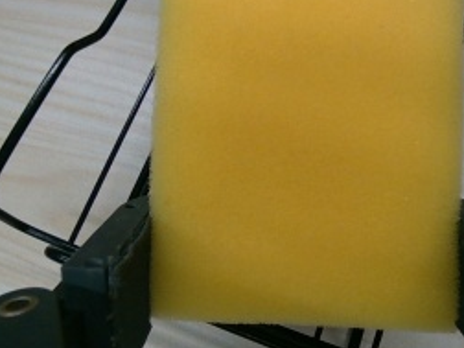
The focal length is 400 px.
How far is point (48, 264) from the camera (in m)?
0.170
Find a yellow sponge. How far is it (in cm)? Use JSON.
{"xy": [310, 94], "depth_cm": 8.2}
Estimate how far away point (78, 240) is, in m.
0.170
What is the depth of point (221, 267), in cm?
8.3
